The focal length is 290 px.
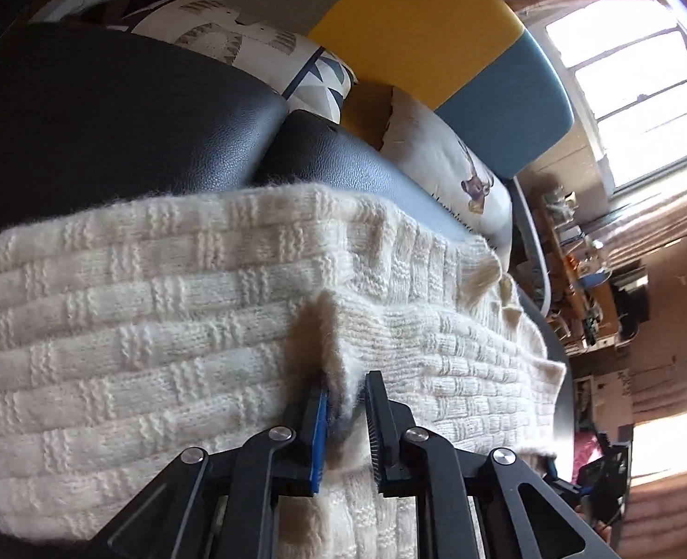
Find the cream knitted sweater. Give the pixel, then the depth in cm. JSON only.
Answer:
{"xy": [159, 330], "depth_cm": 8.4}

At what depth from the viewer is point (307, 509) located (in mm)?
84

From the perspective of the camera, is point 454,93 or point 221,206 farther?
point 454,93

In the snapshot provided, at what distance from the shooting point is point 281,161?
17.8 centimetres

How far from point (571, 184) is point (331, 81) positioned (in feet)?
4.240

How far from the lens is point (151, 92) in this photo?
0.129 metres

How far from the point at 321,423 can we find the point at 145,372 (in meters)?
0.062

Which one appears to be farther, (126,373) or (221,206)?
(221,206)

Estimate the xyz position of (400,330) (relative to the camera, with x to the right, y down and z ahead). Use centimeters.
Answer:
(3.1, 2.7, 15.1)

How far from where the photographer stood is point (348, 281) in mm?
141

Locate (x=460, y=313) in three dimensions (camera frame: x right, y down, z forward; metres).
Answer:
(0.093, 0.026, 0.213)

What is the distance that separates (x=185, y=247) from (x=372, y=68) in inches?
27.08

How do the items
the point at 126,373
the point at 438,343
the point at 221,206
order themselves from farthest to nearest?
the point at 438,343, the point at 221,206, the point at 126,373

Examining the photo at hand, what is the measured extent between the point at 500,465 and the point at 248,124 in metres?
0.222

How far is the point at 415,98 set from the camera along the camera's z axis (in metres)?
0.596

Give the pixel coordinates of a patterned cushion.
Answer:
[253,55]

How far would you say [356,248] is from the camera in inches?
6.01

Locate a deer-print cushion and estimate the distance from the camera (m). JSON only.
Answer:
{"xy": [458, 181], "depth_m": 0.589}

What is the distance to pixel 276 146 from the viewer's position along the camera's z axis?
0.599 feet

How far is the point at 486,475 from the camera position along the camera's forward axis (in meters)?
0.057
